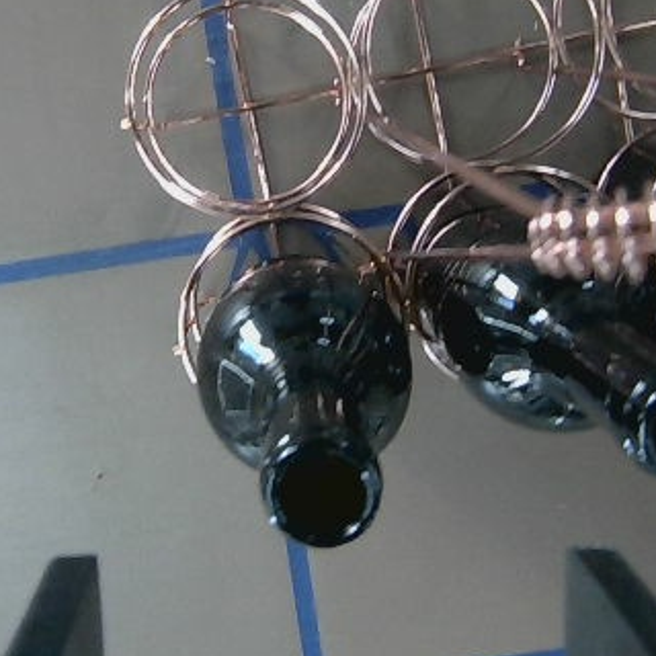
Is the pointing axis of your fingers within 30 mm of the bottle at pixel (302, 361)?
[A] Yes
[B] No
A
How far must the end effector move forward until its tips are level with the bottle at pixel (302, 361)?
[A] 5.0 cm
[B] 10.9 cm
B
